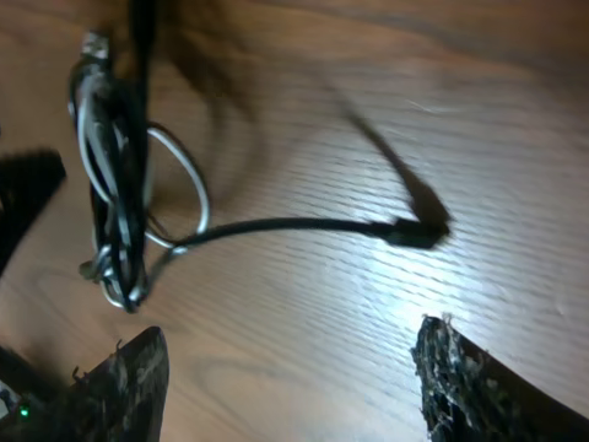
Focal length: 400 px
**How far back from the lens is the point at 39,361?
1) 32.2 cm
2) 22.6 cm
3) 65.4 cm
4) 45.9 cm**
4

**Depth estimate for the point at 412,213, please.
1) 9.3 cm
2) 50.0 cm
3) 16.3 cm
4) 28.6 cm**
3

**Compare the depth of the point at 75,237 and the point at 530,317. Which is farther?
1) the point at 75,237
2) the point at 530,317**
1

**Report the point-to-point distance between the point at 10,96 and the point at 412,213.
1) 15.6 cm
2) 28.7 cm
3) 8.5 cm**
2

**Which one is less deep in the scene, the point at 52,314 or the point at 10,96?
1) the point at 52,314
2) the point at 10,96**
2

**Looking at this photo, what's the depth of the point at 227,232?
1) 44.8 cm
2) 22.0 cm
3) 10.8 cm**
2

